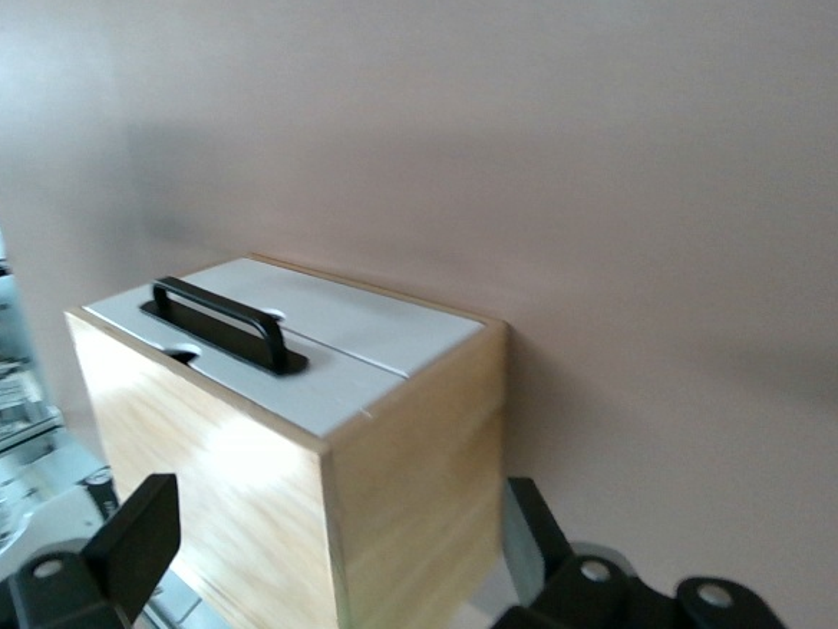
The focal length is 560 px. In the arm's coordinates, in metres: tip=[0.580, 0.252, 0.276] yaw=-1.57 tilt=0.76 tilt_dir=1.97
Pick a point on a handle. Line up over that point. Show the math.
Handle: pixel (220, 322)
Spot straight below the gripper: (643, 253)
Error right in the picture ~ -0.257 m
Error up in the picture ~ -0.071 m
Picture right, in the arm's axes = (cos(yaw), sin(yaw)) = (cos(-1.57), sin(-1.57)) = (0.001, -1.000)
Picture up, in the arm's axes = (-sin(yaw), cos(yaw)) = (1.000, 0.001)
Move = error right * picture right + error up * picture up = -0.257 * (0.001, -1.000) + (-0.071) * (1.000, 0.001) = (-0.071, 0.257) m
Goal = tip + move = (0.580, 0.252) + (-0.071, 0.257) = (0.509, 0.509) m
Length of the move = sqrt((-0.071)**2 + 0.257**2) = 0.267 m
Lined up to begin with (within 0.02 m)? 0.267 >= 0.02, so no
